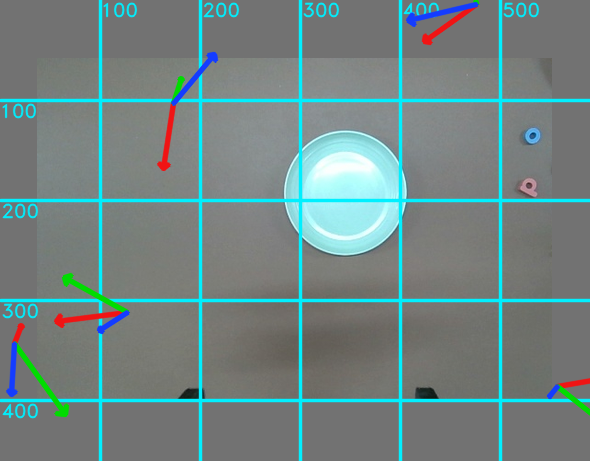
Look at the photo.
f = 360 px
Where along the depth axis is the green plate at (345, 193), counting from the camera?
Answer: 0.593 m or so.
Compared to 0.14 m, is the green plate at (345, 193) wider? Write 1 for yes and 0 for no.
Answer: 1
